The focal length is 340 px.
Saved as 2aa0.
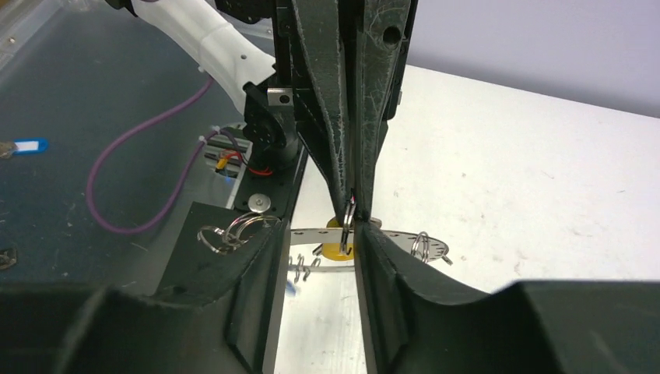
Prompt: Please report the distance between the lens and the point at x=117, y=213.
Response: 43.8 cm

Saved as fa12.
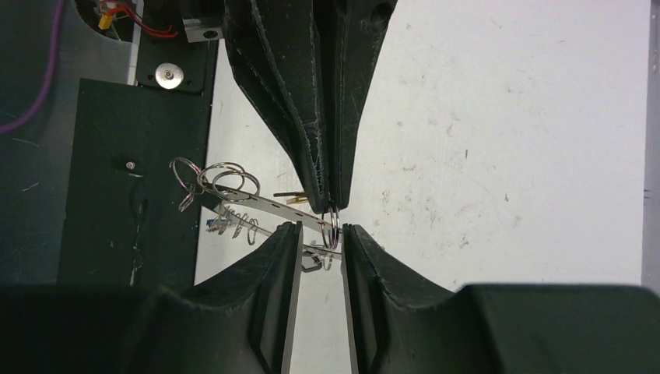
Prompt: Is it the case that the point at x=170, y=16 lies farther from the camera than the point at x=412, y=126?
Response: no

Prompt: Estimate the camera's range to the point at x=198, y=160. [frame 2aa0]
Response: 49.0 cm

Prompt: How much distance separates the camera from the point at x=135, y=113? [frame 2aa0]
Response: 51.9 cm

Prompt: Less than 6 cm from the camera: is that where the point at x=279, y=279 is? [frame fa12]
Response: no

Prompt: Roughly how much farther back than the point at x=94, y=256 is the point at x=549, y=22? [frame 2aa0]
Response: 14.1 cm

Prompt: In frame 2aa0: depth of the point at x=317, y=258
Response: 43.2 cm

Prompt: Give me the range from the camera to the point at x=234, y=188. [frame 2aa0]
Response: 47.2 cm

